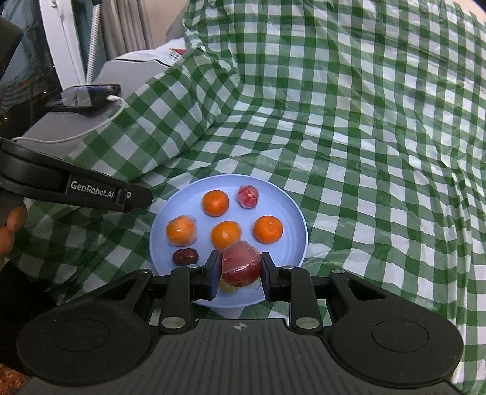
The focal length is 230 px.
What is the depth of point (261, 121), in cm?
48.7
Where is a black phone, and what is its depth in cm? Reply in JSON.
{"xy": [83, 99], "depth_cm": 27.3}
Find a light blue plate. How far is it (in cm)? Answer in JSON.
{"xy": [289, 250], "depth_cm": 27.6}
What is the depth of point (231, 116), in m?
0.514
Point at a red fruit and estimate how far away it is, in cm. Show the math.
Location: (248, 195)
Edges: (248, 185), (248, 208)
Size in the image = 208 - 185 = 23 px
Actual size: about 3.2 cm
Distance = focal length * actual size / size in the image = 230 * 3.2 / 23 = 32.0 cm
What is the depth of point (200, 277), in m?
0.098
